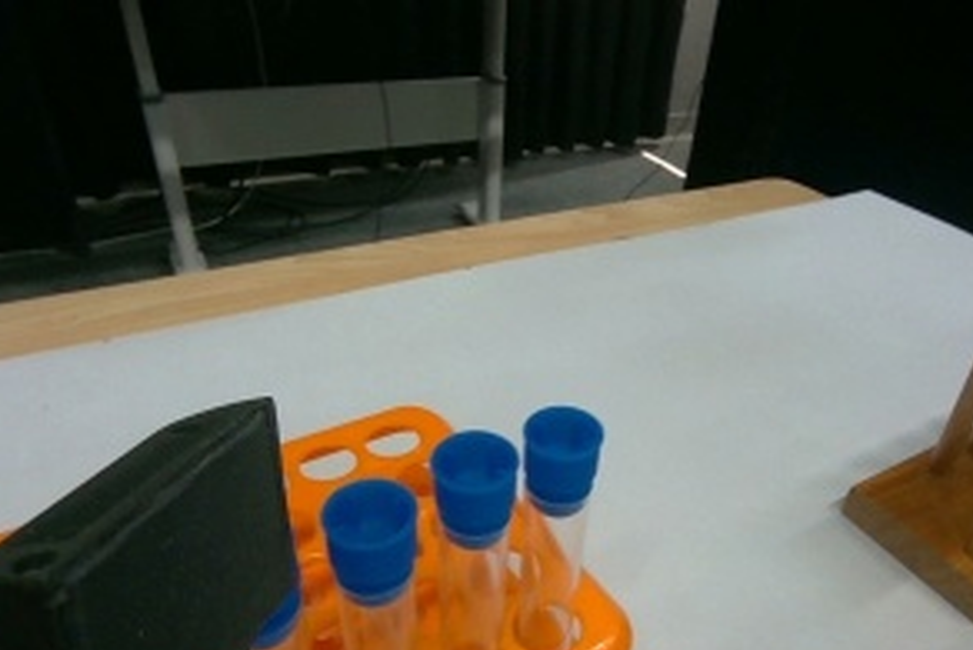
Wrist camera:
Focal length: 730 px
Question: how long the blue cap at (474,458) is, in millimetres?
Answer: 22 millimetres.

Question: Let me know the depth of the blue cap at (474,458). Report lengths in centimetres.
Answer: 13.9 centimetres.

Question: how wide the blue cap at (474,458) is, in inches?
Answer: 0.5 inches.

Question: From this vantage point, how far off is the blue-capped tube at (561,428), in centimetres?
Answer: 15.0 centimetres.

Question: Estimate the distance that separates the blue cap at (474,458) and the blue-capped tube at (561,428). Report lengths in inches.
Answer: 0.8 inches.

